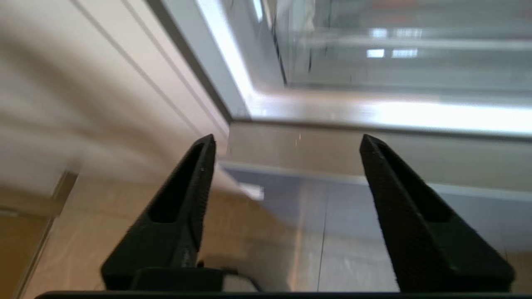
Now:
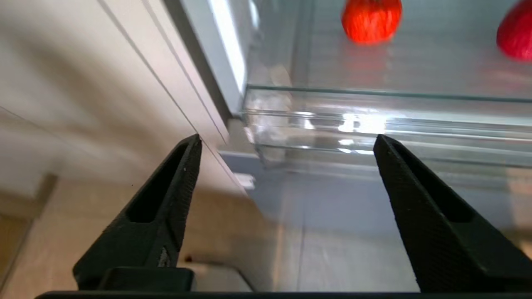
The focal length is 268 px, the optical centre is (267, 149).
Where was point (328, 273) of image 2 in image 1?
[350, 283]
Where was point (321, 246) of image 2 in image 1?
[342, 254]
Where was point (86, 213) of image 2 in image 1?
[102, 212]
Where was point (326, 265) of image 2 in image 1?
[347, 274]
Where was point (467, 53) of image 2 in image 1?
out of view
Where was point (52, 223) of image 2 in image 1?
[72, 221]
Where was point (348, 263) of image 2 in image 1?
[373, 273]
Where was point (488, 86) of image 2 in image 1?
out of view
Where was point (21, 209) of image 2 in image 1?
[42, 208]
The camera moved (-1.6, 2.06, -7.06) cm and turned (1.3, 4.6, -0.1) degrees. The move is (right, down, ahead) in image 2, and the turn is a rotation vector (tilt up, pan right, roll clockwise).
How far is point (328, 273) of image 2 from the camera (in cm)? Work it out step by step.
In image 1: (350, 283)
Lens distortion: small
Corrected for the turn = (350, 283) rotated by (-1.3, -4.6, 0.1) degrees = (328, 288)
Parallax in y = 288 - 273 = 15 px
Pixels from centre = 288 - 149 = 139 px
Depth = (focal length * move down - pixels from centre * move ahead) / parallax = (268 * 2.06 - 139 * (-7.06)) / 15 = (552.08 - (-981.34)) / 15 = 1533.42 / 15 = 102.2 cm
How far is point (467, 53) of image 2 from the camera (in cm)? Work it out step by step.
In image 1: out of view, so can't triangulate
Depth: about 33.8 cm
